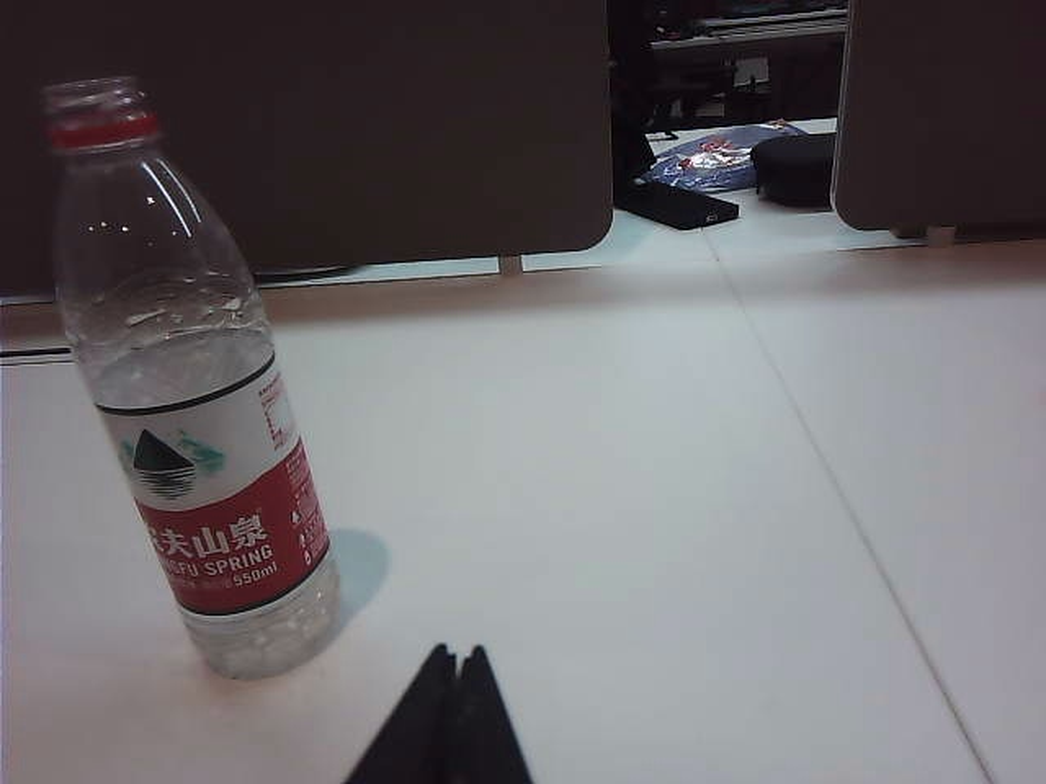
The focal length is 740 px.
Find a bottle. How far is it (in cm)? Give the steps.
Pixel: (188, 383)
Edge pixels: (78, 84), (290, 667)
Size in the image = sqrt((290 - 78)^2 + (667 - 84)^2) = 620 px
Physical size ≈ 22.4 cm
Depth = focal length * physical size / size in the image = 740 * 22.4 / 620 = 26.7 cm
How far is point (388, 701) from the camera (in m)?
0.29
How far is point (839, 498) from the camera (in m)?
0.37
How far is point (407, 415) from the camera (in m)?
0.49
